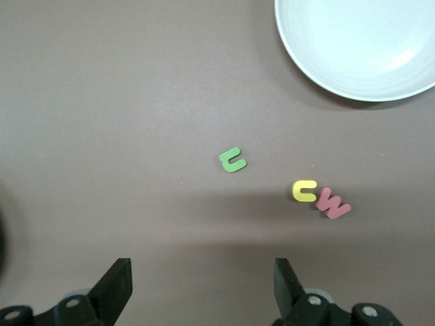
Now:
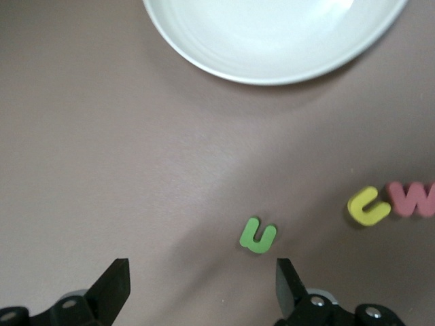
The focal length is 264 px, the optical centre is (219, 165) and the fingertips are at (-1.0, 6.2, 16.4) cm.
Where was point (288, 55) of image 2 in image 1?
[335, 71]
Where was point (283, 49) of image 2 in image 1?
[335, 66]
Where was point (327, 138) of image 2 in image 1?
[315, 137]
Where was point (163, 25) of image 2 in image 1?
out of view
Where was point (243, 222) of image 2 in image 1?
[229, 146]
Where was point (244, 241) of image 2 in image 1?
[222, 157]
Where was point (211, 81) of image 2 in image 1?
[278, 48]
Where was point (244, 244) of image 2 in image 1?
[221, 159]
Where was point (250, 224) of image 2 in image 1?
[233, 150]
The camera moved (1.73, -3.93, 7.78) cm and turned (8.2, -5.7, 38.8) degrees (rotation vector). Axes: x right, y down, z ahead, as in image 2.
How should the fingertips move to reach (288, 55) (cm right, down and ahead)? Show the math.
Same point in image 1: (335, 71)
Lens distortion: small
With the camera's turn undone = (335, 71) rotated by (-8.2, 5.7, -38.8) degrees = (286, 49)
Parallax in y = 49 - 55 = -6 px, too small to triangulate
Estimated depth ≈ 19.6 cm
Right of the camera ≈ 5.2 cm
Down from the camera ≈ -8.3 cm
Offset = (right, down, depth) - fingertips = (5.2, -8.3, 19.6) - (-1.0, 6.2, 16.4) = (6.2, -14.5, 3.2) cm
Between the fingers? no
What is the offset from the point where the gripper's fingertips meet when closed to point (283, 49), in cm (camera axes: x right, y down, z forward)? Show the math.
Same point in image 1: (335, 66)
Lens distortion: small
With the camera's turn undone = (335, 66) rotated by (-8.2, 5.7, -38.8) degrees = (283, 45)
Parallax in y = 45 - 49 = -4 px, too small to triangulate
Estimated depth ≈ 19.8 cm
Right of the camera = (x - centre x) · depth / focal length = (283 - 219) · 19.8 / 264 = 4.8 cm
Down from the camera = (y - centre y) · depth / focal length = (49 - 165) · 19.8 / 264 = -8.7 cm
Offset = (right, down, depth) - fingertips = (4.8, -8.7, 19.8) - (-1.0, 6.2, 16.4) = (5.8, -14.9, 3.4) cm
Between the fingers? no
